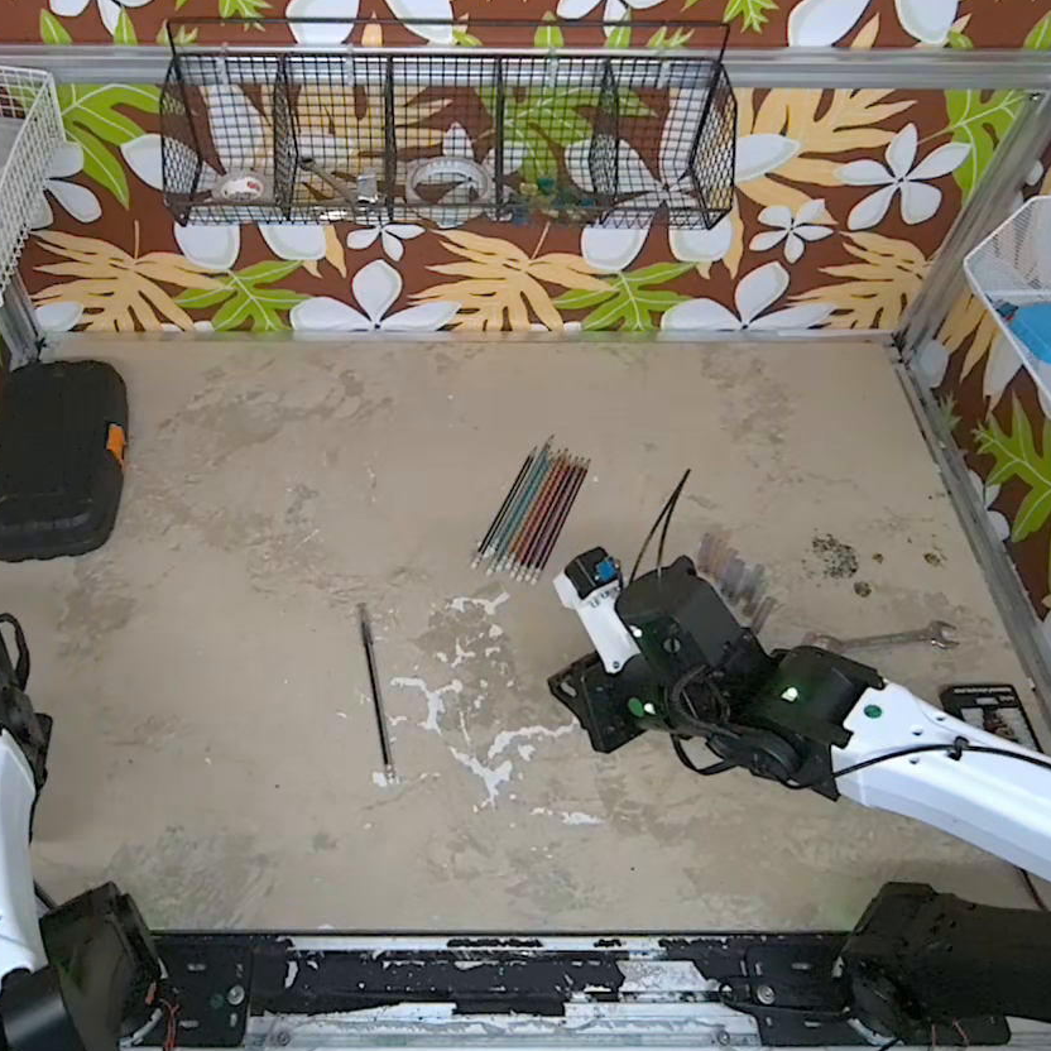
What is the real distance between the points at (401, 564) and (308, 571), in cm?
10.1
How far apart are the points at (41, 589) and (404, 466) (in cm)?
42.3
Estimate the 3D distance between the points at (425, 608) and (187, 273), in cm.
53.8
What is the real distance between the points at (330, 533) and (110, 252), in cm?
46.1
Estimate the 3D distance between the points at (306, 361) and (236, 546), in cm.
28.9
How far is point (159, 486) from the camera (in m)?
1.084
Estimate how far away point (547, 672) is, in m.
0.941
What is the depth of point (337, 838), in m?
0.838
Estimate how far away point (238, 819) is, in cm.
84.9
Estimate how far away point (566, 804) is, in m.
0.858
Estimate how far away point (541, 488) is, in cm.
107.1
